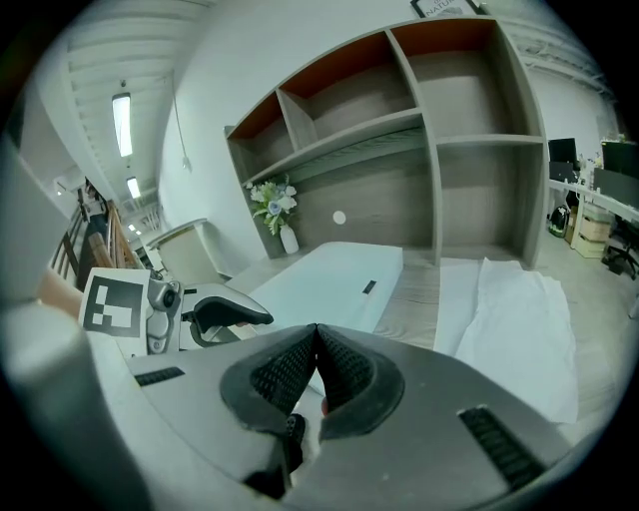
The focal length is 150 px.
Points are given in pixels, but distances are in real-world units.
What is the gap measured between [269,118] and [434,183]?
1.870 feet

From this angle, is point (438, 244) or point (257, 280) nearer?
point (438, 244)

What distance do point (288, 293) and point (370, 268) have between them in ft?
0.55

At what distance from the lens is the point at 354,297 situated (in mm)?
227

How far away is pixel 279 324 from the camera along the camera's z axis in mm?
210

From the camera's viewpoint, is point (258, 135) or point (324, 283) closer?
point (324, 283)

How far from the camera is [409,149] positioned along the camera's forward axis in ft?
1.02

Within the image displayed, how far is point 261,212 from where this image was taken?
443 mm

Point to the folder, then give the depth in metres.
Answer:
(329, 275), 0.303 metres

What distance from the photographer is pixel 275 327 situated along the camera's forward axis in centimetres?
20.6

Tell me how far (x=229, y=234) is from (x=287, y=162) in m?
0.92

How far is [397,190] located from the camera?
0.39 m

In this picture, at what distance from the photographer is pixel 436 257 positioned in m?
0.30

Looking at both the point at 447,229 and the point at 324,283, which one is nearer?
the point at 324,283

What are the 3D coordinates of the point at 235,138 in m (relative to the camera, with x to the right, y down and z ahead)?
(-0.342, -0.465, 0.472)

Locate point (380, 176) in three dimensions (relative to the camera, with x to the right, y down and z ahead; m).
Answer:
(0.177, -0.224, 0.392)

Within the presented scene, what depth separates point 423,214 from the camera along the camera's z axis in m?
0.38

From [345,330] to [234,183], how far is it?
0.97 m
